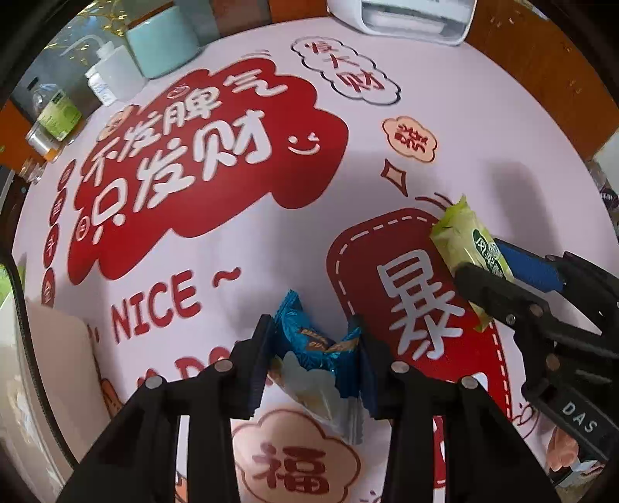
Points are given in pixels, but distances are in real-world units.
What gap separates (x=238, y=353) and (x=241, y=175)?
132 millimetres

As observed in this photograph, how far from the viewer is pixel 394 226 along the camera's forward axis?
0.149 m

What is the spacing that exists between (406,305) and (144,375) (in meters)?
0.188

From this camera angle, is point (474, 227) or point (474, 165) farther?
point (474, 165)

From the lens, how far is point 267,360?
0.319ft

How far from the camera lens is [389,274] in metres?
0.140

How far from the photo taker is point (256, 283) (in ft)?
0.472

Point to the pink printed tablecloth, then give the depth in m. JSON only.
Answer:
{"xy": [484, 128], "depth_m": 0.176}

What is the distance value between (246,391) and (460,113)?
299 mm

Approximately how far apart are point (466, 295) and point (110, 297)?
0.251 m

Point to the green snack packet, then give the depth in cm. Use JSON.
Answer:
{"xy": [460, 232], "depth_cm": 10.3}

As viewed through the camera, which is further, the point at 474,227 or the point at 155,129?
the point at 155,129

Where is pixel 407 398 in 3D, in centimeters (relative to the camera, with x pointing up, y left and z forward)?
(-4.2, -3.1, 6.0)

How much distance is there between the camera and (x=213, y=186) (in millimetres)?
167

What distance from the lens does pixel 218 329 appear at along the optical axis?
0.137m

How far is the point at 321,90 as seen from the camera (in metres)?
0.195

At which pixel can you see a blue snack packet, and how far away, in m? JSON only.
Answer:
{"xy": [298, 329], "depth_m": 0.109}

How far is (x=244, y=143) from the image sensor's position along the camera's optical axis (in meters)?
0.178

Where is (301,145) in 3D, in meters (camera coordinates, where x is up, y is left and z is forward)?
(0.092, 0.005, 0.173)

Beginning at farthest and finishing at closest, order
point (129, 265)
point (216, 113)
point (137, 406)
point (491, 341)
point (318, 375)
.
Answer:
1. point (216, 113)
2. point (129, 265)
3. point (491, 341)
4. point (318, 375)
5. point (137, 406)
